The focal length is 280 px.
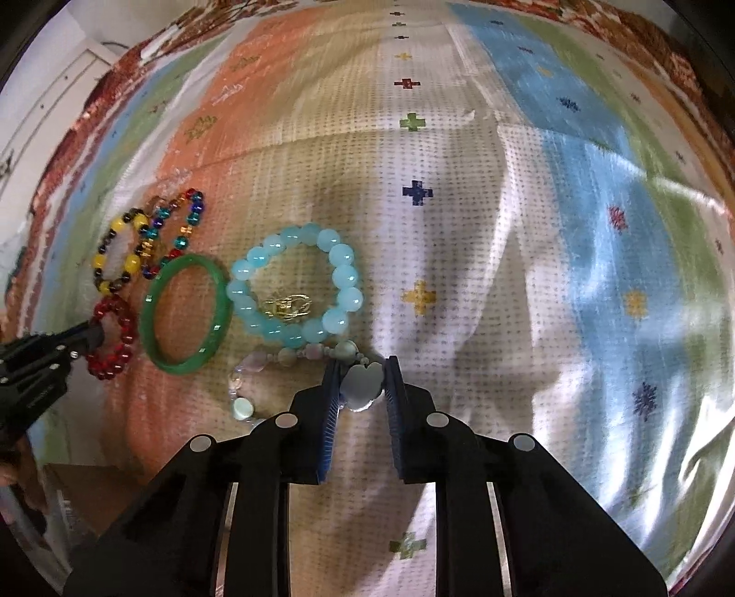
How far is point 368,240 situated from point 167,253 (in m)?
0.142

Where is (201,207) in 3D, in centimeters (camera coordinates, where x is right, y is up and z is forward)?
(-11.4, 6.5, 16.4)

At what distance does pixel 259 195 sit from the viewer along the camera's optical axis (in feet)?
0.520

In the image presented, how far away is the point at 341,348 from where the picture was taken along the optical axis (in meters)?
0.123

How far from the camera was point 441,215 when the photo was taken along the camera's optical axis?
0.136 meters

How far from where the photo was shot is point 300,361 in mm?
128

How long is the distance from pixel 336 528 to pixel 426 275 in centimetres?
12.7

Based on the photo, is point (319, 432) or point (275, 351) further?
point (275, 351)

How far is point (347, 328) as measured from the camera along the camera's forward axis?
0.422 feet

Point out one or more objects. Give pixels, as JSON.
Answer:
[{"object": "pastel charm bracelet", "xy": [257, 367]}, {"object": "red bracelet", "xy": [115, 340]}, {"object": "light blue bead bracelet", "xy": [294, 285]}]

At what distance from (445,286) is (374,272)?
0.113 ft

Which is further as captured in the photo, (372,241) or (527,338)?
(372,241)

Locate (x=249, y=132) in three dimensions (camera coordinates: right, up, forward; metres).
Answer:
(-0.092, 0.132, 0.179)

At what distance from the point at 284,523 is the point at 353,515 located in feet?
0.234

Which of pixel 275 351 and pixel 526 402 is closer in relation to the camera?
pixel 526 402

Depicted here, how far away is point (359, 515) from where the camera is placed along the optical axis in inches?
3.86

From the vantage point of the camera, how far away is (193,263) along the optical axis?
153 millimetres

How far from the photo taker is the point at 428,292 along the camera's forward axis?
0.418 ft
